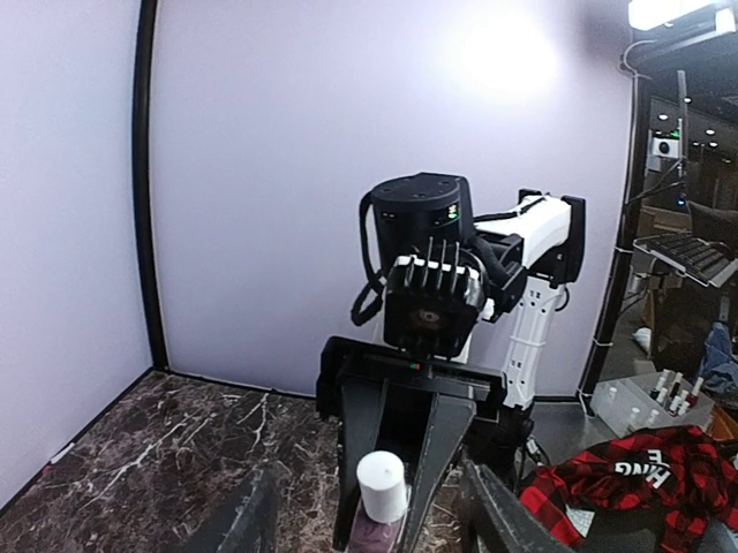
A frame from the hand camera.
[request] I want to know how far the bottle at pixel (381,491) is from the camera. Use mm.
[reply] About 122 millimetres.
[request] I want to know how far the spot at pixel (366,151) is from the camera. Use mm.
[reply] About 701 millimetres.
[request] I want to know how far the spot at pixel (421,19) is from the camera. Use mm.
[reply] About 608 millimetres.
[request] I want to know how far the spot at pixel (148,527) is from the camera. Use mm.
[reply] About 435 millimetres.
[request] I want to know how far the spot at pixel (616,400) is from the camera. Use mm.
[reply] About 678 millimetres.
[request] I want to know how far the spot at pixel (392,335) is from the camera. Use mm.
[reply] About 169 millimetres.
